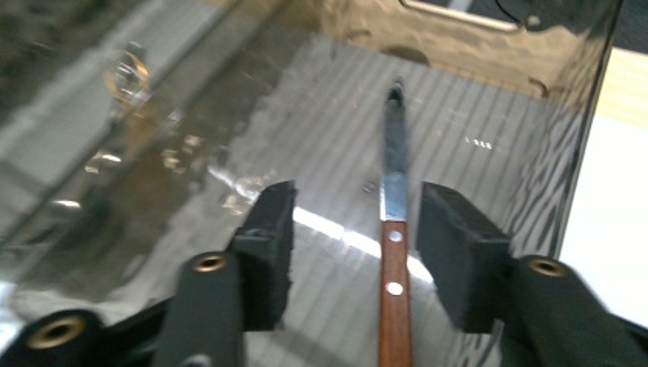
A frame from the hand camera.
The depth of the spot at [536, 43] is 8.2 in.
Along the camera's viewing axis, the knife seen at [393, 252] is 6.8 in out.
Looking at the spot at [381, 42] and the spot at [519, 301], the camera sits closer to the spot at [519, 301].
